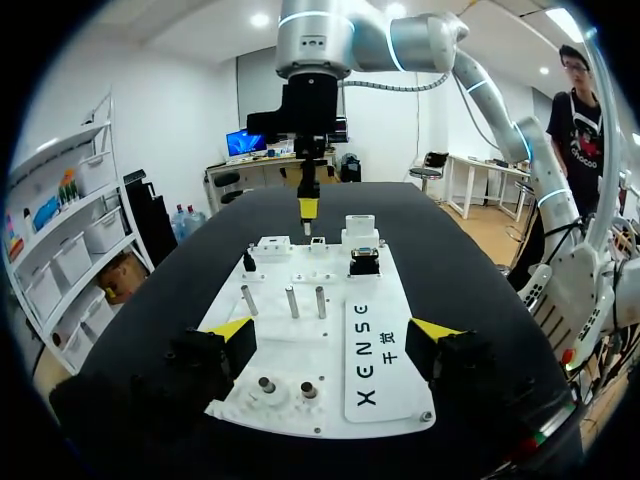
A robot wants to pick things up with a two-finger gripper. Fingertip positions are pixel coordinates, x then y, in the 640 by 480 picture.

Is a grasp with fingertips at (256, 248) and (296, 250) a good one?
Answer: Yes

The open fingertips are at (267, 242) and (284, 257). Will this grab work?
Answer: Yes

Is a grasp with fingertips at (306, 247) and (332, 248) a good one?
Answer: Yes

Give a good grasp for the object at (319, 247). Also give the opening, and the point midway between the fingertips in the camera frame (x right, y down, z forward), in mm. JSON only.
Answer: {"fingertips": [[306, 248], [331, 247]], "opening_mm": 44, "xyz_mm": [-18, 6, 353]}

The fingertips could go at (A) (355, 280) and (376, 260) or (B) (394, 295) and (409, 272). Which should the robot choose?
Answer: A

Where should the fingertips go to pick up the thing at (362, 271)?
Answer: [[332, 271], [394, 264]]

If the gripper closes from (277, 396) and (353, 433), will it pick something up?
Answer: No

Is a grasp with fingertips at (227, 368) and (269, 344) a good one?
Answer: No

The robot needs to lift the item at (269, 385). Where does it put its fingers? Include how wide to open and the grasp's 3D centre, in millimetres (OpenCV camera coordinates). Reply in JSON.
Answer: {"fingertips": [[266, 421], [280, 378]], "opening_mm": 41, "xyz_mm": [-43, 119, 125]}

